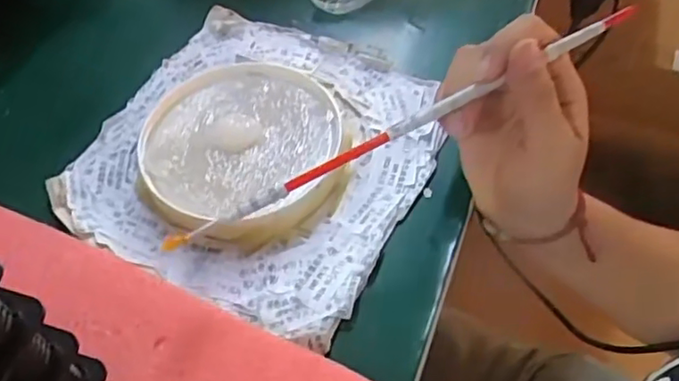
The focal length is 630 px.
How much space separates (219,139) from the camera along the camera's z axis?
1.239 feet

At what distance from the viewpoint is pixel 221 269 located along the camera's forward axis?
341 millimetres

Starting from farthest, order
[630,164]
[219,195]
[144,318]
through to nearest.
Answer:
[630,164] → [219,195] → [144,318]

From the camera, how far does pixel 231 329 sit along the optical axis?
12.31 inches

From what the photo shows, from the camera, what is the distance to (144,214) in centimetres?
36.3

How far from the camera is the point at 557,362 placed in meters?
0.58

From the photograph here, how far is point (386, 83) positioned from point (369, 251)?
0.407 ft

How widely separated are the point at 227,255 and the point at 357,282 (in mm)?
73

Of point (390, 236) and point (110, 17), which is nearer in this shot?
point (390, 236)

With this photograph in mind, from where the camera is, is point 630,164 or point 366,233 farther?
point 630,164

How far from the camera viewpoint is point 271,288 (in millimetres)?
332

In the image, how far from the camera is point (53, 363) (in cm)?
27.3

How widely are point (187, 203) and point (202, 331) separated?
76 mm

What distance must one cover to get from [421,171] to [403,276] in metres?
0.07

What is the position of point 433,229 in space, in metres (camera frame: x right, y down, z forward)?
(0.052, 0.022, 0.352)

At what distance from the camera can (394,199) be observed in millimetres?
361

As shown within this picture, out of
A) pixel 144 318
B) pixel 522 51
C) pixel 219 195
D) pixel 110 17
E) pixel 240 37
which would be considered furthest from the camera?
pixel 110 17

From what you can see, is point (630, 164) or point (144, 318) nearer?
point (144, 318)

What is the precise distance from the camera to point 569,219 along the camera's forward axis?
33.9cm

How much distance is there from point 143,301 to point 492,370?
0.38 m

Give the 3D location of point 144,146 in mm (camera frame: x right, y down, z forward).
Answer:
(-115, -26, 372)

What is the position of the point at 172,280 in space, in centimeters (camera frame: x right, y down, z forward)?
(-8.8, 4.8, 33.5)

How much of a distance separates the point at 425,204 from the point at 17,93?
330mm
